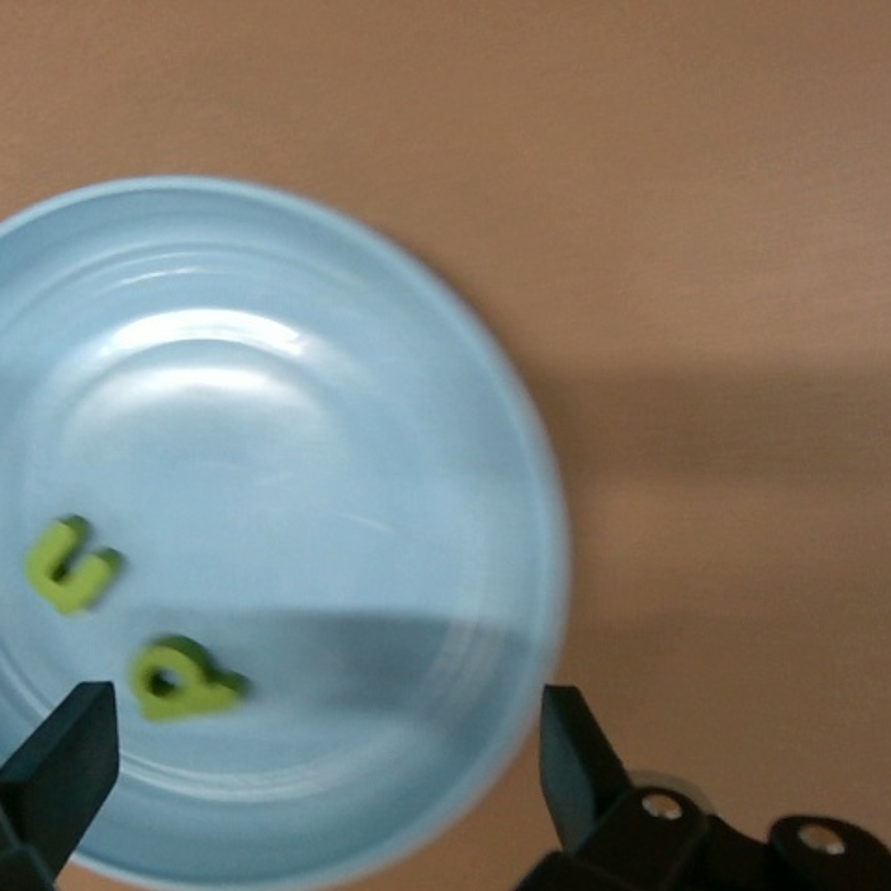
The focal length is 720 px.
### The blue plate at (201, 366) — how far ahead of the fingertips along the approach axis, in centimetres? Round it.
Looks like 5cm.

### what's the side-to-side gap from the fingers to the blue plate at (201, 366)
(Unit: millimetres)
Something like 39mm left.

